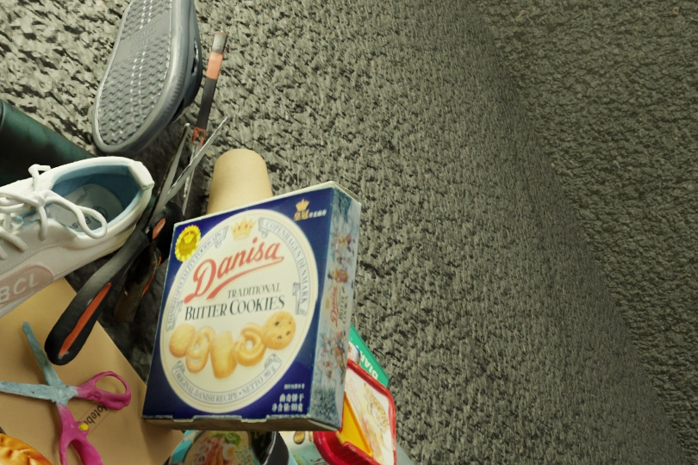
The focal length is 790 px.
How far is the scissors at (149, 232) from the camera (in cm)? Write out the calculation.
Edge pixels: (230, 116), (61, 364)
True span across the view: about 23.0 cm
Apparent span = sqrt((230 - 61)^2 + (364 - 116)^2) = 300 px
Depth = focal length * true span / apparent span = 790 * 23.0 / 300 = 60.6 cm
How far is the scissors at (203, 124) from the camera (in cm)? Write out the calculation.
Edge pixels: (222, 31), (182, 210)
True span across the view: about 18.5 cm
Apparent span = sqrt((222 - 182)^2 + (210 - 31)^2) = 183 px
Depth = focal length * true span / apparent span = 790 * 18.5 / 183 = 79.9 cm
